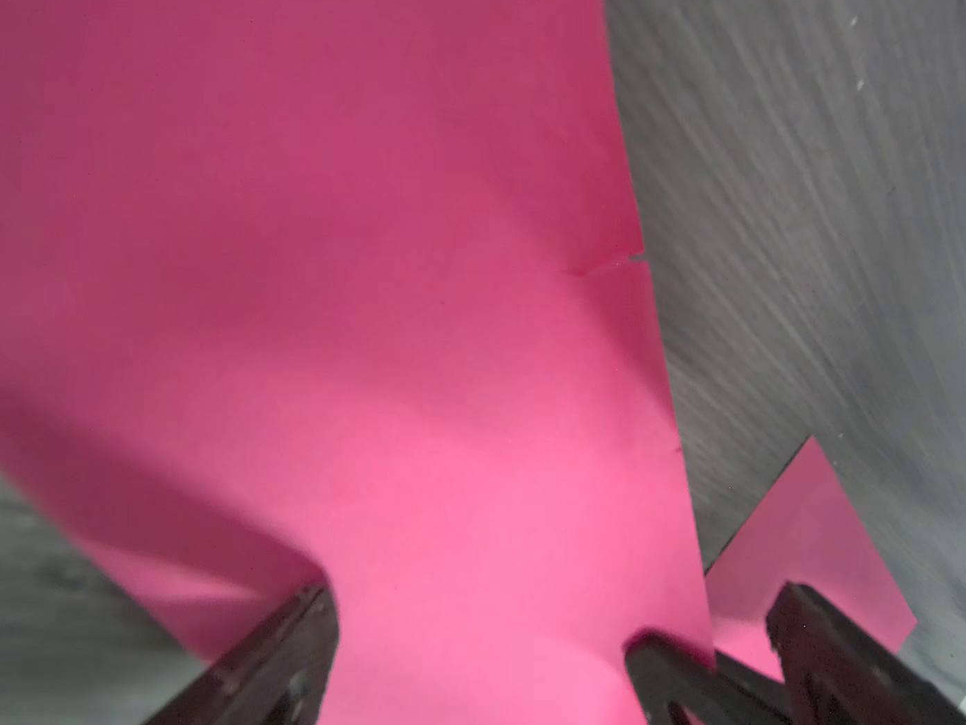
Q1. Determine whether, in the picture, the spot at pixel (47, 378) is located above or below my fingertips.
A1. Above

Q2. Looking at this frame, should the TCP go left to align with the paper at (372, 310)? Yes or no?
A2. Yes

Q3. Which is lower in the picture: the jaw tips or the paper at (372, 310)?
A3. The jaw tips

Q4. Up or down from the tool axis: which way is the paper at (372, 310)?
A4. Up

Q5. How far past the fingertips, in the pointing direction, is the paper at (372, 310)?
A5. About 12 millimetres

